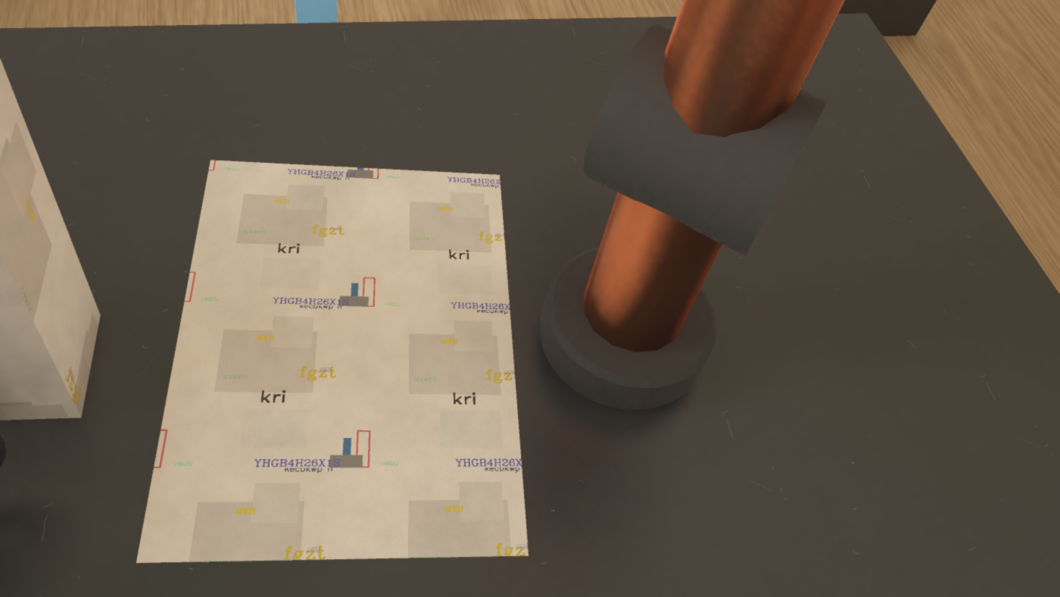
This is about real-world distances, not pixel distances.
Operator: Checking: how far is point <282, 42> from point <663, 301>? Tell me briefly.
Robot: Somewhere around 16.2 inches.
Operator: How far away from the viewer does point <282, 42> sit? Tell me briefly.
Robot: 29.2 inches or so.
Operator: From where this photo was taken, how far away is point <264, 5>? Tell me briefly.
Robot: Somewhere near 83.1 inches.
Operator: Could you tell me how far apart point <213, 394> and point <1057, 435> really are? Tell me briefly.
Robot: approx 21.9 inches
Operator: depth of point <958, 317>
Tell me briefly.
Robot: The depth is 26.5 inches.
Operator: Guess how far point <663, 301> is from the lens. Tell me briefly.
Robot: Around 20.7 inches.
